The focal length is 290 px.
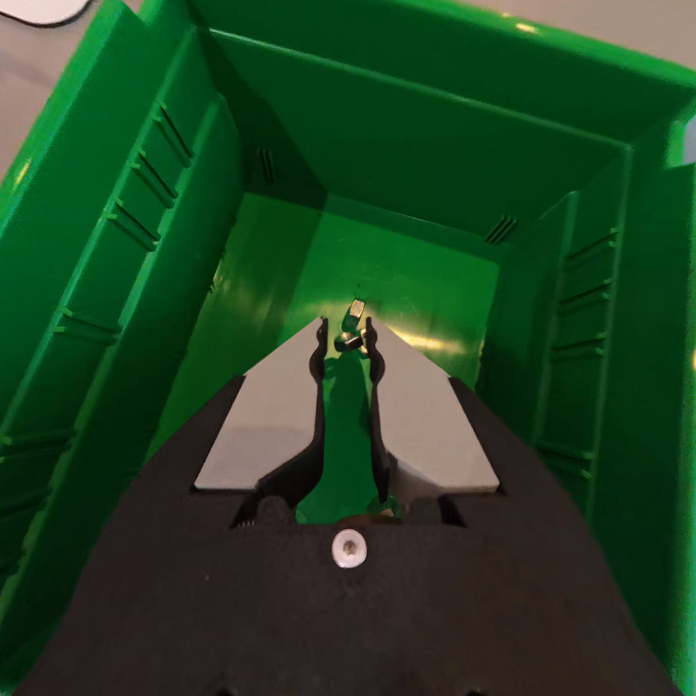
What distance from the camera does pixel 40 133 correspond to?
89mm

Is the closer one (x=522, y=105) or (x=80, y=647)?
(x=80, y=647)

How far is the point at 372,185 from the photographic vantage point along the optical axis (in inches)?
7.26

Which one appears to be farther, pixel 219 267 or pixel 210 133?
pixel 219 267

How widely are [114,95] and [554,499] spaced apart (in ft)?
0.593

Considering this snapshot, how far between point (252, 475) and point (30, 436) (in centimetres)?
10.0

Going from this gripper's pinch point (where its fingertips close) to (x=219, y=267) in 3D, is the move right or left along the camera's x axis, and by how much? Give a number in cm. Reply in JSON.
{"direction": "left", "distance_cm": 8.3}

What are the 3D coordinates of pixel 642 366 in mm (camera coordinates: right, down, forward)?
(99, 6, 98)

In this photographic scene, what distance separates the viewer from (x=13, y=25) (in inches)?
8.44

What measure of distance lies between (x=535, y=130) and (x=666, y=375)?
115mm

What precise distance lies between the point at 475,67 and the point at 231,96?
0.119m

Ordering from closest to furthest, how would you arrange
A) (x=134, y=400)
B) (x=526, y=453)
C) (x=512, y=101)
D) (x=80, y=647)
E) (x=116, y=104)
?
(x=80, y=647)
(x=526, y=453)
(x=116, y=104)
(x=512, y=101)
(x=134, y=400)

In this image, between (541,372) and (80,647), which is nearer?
(80,647)

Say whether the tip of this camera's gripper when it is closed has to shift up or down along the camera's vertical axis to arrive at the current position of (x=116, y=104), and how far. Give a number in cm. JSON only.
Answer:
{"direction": "up", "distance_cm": 7.3}

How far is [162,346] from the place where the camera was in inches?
6.22

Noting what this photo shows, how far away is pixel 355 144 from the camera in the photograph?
161 millimetres

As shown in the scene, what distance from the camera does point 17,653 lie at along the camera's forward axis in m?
0.120

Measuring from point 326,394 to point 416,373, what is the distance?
93 mm

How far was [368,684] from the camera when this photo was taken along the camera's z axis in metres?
0.037

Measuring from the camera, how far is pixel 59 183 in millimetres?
95

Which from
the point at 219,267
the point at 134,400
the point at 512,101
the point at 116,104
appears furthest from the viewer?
the point at 219,267

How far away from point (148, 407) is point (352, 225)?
0.544 feet

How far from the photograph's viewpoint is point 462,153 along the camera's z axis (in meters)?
0.151

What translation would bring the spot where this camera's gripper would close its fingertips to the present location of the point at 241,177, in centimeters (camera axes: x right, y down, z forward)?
(-6.9, -9.6, 3.7)

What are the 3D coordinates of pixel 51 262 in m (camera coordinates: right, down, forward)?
(-0.100, -0.029, 0.099)

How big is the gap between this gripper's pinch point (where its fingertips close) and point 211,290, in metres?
0.096

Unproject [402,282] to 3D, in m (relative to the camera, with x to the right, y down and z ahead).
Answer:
(0.036, -0.044, 0.194)
